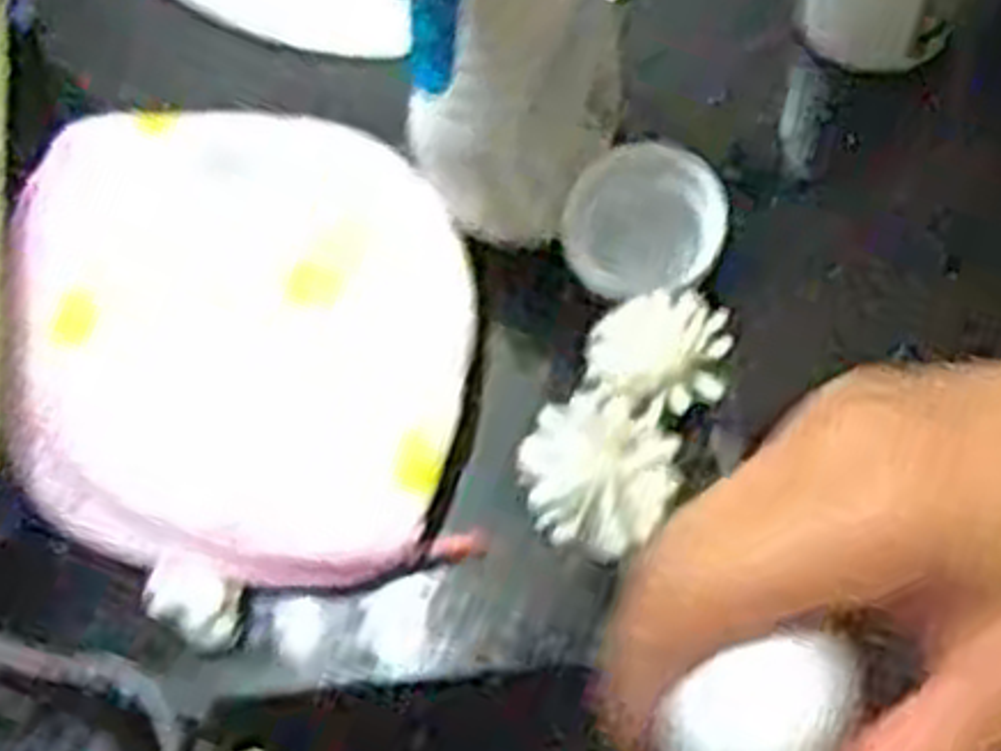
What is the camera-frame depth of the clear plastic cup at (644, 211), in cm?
63.6
